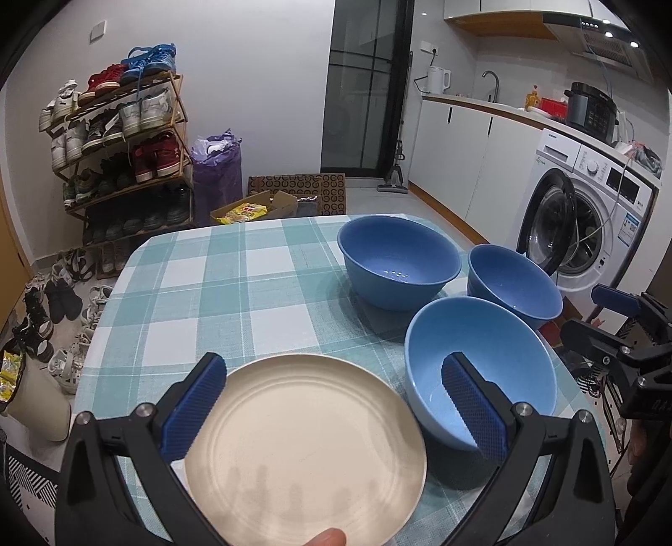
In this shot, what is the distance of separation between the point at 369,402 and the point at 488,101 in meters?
2.36

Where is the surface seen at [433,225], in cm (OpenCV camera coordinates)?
(24.3, -13.2, 59.2)

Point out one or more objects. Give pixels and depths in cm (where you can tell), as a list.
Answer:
- cream plate (307, 450): 19.6 cm
- checked table (219, 290): 35.7 cm
- shoe rack (122, 143)
- washing machine (587, 218)
- purple bag (219, 172): 81.1 cm

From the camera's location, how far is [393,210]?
1736 mm

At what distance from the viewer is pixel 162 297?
330 millimetres

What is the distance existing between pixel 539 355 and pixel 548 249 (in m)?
0.99

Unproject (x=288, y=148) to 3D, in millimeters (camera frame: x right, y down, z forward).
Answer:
(-223, -631, 1122)

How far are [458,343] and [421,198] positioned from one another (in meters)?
1.93

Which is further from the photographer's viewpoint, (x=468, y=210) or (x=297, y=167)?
(x=468, y=210)

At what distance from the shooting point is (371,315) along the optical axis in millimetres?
345

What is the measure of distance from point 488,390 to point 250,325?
288mm

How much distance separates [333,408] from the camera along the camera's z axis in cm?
22.7

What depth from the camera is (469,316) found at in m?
0.26

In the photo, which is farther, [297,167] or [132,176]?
[297,167]

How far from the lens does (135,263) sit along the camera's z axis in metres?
0.39

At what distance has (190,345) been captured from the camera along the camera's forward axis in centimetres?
27.6

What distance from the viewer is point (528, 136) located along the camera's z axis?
88.0 cm

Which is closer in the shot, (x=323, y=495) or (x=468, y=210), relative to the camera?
(x=323, y=495)
